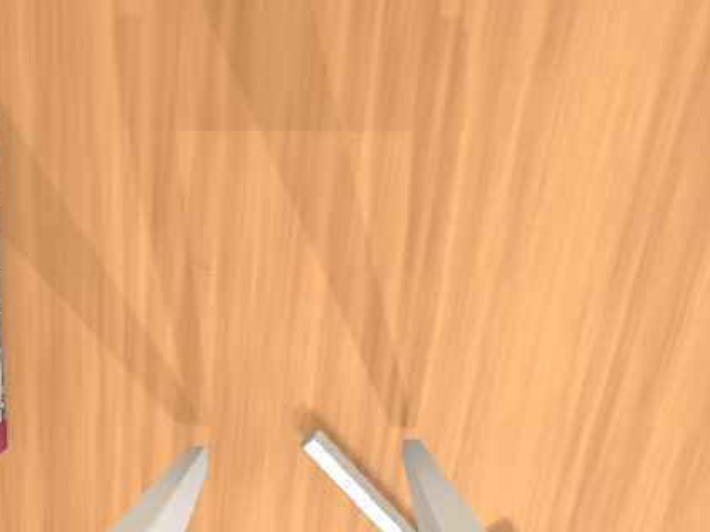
Input: At what distance from the camera does the hex key at <378, 502> appear? In cm, please. A rough figure will do.
Output: Approximately 15 centimetres.
Input: How much distance separates the camera from pixel <566, 302>? In cm, please. A rough figure will do.
Output: I'd estimate 15 centimetres.
Input: how far away is pixel <225, 477> from the camera in this shot
In cm, please. A rough figure will do.
Output: It's 16 centimetres away.
Input: Estimate the distance from the camera to pixel <371, 269>. In cm, please. A rough figure will do.
Output: About 15 centimetres from the camera.
